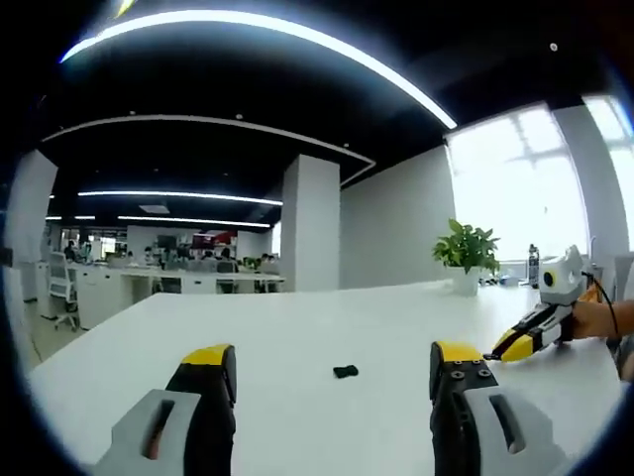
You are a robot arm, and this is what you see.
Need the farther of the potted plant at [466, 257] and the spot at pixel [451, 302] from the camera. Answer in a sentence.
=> The potted plant at [466, 257] lies farther out.
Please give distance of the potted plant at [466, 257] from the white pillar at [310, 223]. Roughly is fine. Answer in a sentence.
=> It's about 237 centimeters.
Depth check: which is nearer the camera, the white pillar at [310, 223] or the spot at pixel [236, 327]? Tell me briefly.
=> The spot at pixel [236, 327].
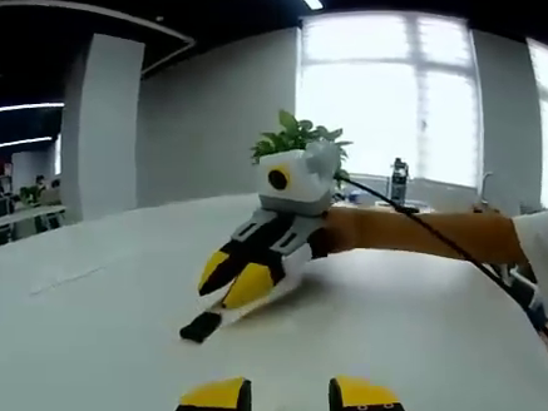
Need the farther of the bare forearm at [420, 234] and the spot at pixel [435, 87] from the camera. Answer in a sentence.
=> The spot at pixel [435, 87] lies farther out.
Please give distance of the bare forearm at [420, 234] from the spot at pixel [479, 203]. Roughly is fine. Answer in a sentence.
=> It's about 220 centimeters.
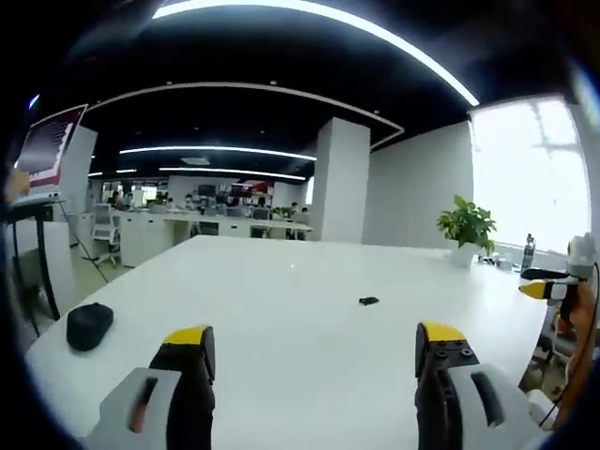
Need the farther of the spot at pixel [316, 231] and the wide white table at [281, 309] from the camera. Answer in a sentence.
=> The spot at pixel [316, 231] lies farther out.
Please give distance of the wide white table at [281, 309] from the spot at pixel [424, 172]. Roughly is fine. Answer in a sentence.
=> It's about 323 centimeters.
